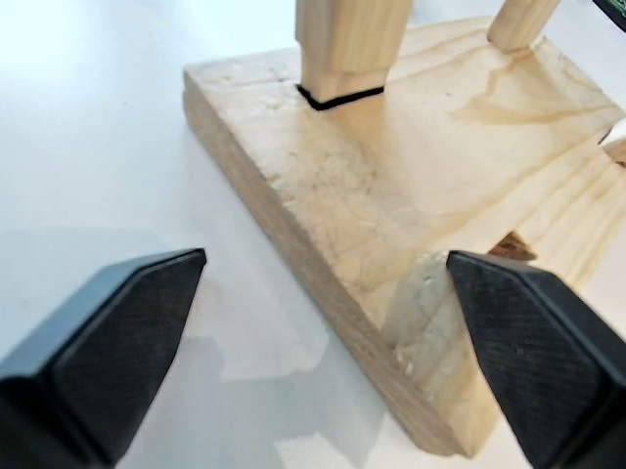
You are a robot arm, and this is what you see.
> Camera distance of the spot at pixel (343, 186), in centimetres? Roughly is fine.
Roughly 10 cm
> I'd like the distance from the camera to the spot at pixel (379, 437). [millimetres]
Roughly 98 mm
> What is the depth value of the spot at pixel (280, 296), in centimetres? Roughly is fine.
Roughly 11 cm
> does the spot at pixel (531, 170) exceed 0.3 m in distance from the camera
No
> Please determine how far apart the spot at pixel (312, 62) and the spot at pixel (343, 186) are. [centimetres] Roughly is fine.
Roughly 5 cm
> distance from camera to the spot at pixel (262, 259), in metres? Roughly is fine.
Roughly 0.11 m
